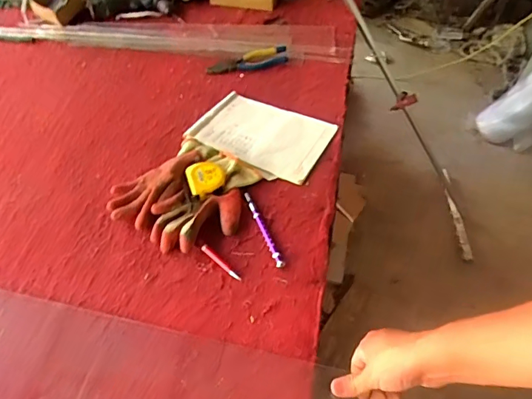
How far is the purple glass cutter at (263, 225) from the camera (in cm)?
76.7
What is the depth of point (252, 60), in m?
1.070
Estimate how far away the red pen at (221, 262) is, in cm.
73.0
